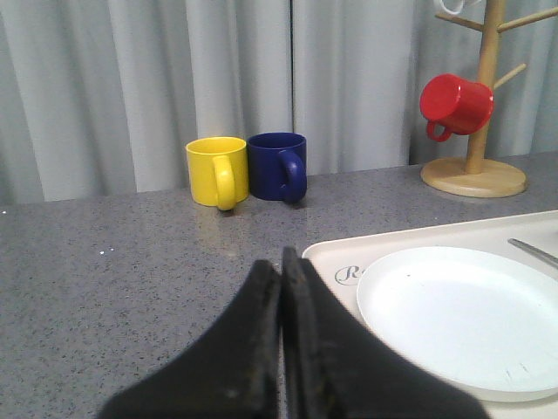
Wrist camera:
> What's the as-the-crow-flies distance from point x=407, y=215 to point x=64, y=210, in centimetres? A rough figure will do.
49
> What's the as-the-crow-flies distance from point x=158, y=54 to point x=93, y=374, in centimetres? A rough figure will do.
45
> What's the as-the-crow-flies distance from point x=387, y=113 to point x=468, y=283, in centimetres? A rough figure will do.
36
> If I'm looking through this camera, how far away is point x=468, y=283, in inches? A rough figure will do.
17
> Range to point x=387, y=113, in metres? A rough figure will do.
0.70
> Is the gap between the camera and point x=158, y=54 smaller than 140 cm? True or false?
True
